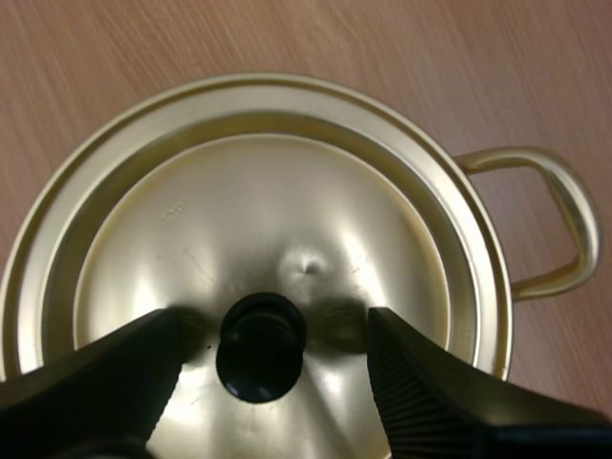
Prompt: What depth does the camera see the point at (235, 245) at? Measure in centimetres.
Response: Depth: 13.5 cm.

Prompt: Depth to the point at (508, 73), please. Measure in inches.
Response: Looks like 8.1 in.

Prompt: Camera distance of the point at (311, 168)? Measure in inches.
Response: Depth: 5.4 in.

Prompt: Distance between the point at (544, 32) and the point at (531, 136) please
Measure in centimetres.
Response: Straight line: 5.9 cm.

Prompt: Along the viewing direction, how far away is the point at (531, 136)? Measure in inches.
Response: It's about 8.2 in away.

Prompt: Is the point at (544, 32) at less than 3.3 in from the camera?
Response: No.

